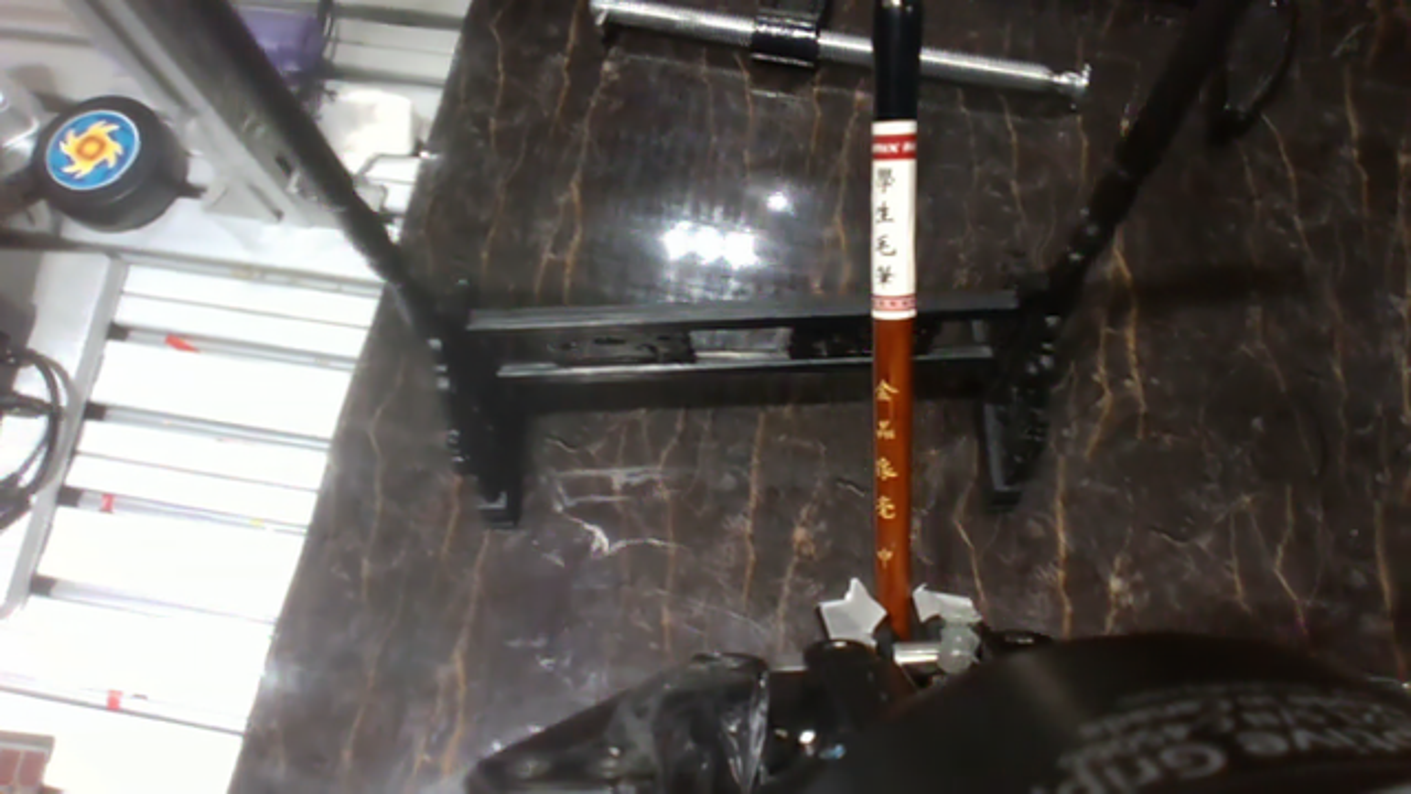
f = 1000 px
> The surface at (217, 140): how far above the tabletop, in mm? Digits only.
72
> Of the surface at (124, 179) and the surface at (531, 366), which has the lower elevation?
surface at (124, 179)
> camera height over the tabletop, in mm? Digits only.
472
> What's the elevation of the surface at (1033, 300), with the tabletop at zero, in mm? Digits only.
128
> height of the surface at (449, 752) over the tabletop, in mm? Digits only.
0
